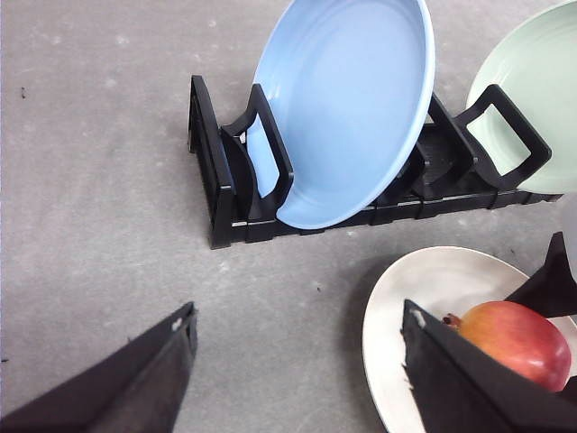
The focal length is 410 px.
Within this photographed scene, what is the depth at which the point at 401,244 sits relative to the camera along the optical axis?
394mm

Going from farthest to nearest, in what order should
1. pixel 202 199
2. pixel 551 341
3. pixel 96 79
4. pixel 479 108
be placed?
pixel 479 108, pixel 96 79, pixel 202 199, pixel 551 341

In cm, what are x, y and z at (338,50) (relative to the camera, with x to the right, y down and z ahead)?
(3.2, -13.9, 34.4)

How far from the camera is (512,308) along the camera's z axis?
283 millimetres

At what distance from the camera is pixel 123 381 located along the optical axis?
8.2 cm

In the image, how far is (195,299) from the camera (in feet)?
1.028

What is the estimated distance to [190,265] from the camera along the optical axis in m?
0.328

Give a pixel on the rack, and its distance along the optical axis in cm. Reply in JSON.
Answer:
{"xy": [216, 171], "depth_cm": 28.8}

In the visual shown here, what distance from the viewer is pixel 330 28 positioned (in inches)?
13.84

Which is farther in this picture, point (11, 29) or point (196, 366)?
point (11, 29)

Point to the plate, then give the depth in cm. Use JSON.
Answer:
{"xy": [433, 280], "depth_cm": 36.2}

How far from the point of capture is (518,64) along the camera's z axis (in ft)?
1.530

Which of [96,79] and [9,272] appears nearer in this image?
[9,272]

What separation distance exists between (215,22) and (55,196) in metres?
0.321

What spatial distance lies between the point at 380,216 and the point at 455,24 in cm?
46.3

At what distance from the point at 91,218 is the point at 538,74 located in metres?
0.476

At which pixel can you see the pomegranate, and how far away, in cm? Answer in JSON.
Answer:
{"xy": [518, 338], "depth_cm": 26.4}

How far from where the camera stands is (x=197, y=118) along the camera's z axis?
355 mm

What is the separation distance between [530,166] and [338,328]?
265 mm

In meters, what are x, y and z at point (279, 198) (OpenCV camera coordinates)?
(-0.017, -0.014, 0.330)
